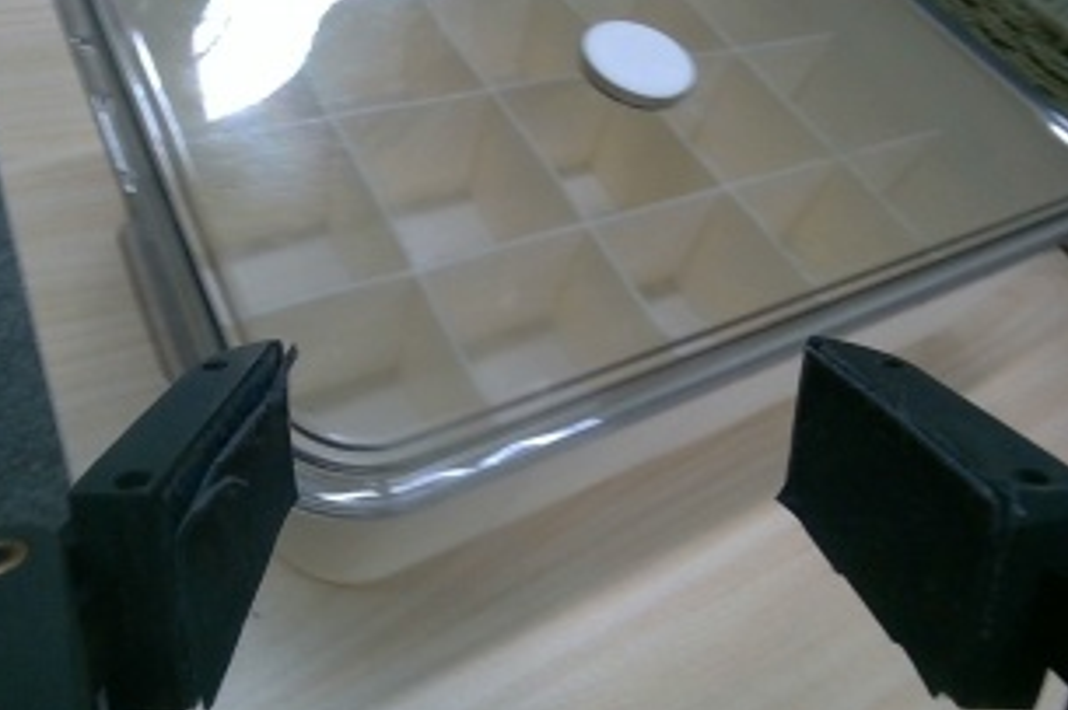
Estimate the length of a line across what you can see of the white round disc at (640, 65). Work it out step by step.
True span ≈ 3.4 cm
Edges: (584, 47), (694, 83)
Apparent span = √((694 − 584)² + (83 − 47)²) = 116 px
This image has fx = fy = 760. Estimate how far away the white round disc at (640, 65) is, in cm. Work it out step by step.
Depth = focal length × true span / apparent span = 760 × 3.4 / 116 = 22.3 cm
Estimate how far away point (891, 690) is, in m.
0.217
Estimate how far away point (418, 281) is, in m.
0.206
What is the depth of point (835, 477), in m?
0.089
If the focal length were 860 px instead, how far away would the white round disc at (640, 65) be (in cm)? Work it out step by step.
Depth = focal length × true span / apparent span = 860 × 3.4 / 116 = 25.2 cm
